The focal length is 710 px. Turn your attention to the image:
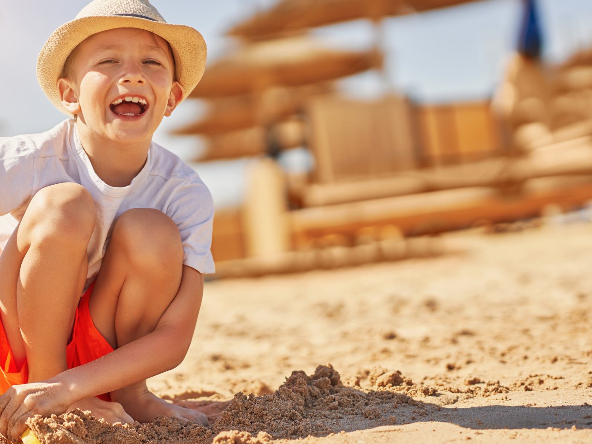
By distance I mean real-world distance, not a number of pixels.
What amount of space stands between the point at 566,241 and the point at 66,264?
452 cm

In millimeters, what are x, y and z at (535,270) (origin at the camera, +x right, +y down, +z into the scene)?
(1333, 272, 4097)

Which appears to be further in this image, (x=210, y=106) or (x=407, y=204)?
(x=210, y=106)

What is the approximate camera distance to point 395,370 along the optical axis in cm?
195

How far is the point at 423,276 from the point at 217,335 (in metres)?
1.79

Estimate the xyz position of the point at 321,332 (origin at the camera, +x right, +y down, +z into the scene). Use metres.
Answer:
(0.10, 0.46, 3.02)

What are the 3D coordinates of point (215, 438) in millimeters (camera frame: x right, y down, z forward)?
(-157, 422, 1387)

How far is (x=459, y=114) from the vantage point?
771 centimetres

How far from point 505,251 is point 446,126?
2682mm

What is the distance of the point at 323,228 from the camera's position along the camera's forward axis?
669cm

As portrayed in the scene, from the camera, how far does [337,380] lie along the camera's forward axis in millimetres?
1832

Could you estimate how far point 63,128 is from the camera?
175 cm

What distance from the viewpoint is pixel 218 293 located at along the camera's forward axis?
5.00 m

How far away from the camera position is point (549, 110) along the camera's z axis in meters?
7.51

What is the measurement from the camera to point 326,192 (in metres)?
6.76

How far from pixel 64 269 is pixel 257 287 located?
3821mm

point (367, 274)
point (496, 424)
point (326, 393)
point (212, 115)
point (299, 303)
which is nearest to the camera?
point (496, 424)

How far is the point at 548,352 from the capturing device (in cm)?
228

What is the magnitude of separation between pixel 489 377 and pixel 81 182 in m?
1.22

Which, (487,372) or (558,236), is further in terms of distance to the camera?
(558,236)

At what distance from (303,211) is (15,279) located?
5.27 metres

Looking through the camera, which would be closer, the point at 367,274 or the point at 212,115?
the point at 367,274

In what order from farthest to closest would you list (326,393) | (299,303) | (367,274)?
(367,274), (299,303), (326,393)
